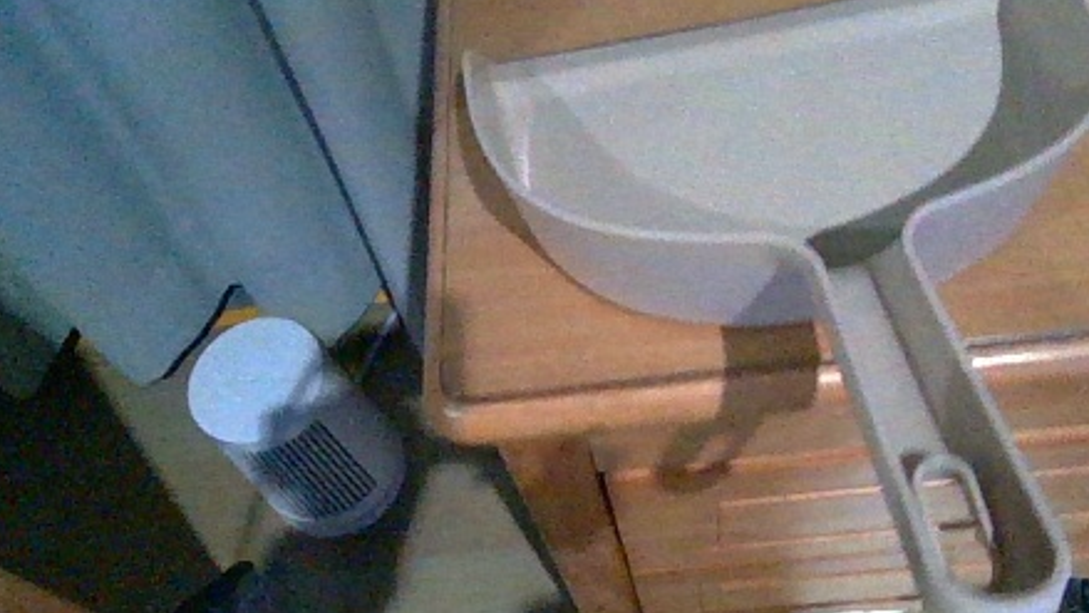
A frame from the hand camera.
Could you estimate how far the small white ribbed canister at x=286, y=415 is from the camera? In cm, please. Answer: ~72.6 centimetres
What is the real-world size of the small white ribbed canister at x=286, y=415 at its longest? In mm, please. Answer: ~205 millimetres
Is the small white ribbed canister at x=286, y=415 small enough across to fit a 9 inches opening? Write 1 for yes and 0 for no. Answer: 1
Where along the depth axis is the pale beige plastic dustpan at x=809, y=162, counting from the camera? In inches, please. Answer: ~14.7 inches
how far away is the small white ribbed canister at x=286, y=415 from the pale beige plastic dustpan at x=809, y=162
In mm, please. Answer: ~475 millimetres
